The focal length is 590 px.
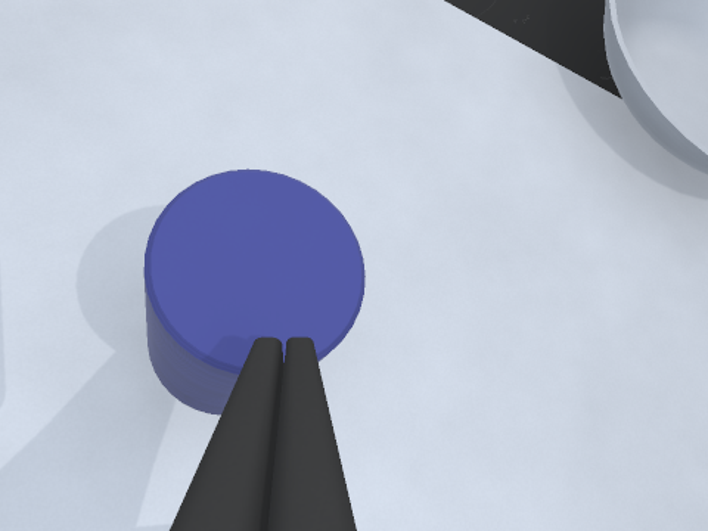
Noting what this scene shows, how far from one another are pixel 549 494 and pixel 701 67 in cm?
22.8

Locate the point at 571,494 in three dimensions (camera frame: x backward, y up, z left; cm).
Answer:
(-19.4, -7.5, -7.2)

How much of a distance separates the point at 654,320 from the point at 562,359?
4.8 centimetres

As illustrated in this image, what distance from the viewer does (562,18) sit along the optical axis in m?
0.283

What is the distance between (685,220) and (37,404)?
10.03 inches

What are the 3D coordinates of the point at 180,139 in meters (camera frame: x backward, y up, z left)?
(-0.197, 0.042, 0.058)

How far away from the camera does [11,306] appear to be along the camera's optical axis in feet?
0.535

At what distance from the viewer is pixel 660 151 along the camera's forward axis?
0.267 metres

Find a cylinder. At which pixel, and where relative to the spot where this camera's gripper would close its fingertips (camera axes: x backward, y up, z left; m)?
[245, 279], offset (-0.014, 0.015, 0.010)

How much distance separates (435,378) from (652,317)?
9.9 centimetres

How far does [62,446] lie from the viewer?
155 mm

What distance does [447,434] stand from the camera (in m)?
0.188

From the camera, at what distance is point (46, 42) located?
7.66 inches

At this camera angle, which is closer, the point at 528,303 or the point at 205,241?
the point at 205,241

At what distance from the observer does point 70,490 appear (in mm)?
152

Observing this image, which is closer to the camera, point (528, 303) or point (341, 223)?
point (341, 223)

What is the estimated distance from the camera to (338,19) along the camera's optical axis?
237mm
